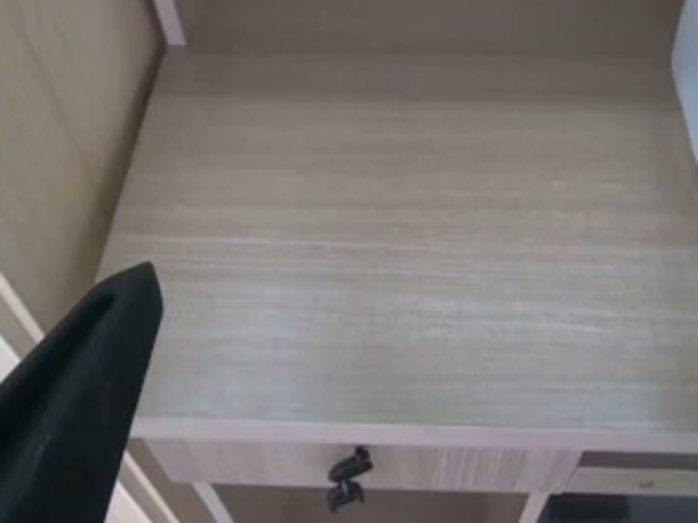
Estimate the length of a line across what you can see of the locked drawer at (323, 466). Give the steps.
Physical size ~ 28.0 cm
Opposite edges: (161, 463), (571, 473)
Size in pixels = sqrt((571 - 161)**2 + (473 - 463)**2) = 410 px
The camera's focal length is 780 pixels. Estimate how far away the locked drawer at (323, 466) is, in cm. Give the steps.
Distance = focal length * physical size / size in pixels = 780 * 28.0 / 410 = 53.3 cm
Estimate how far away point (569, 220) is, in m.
0.510
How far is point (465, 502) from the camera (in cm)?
99.4
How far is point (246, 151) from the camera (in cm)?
54.2
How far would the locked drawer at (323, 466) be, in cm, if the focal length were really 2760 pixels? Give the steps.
Distance = focal length * physical size / size in pixels = 2760 * 28.0 / 410 = 188.5 cm
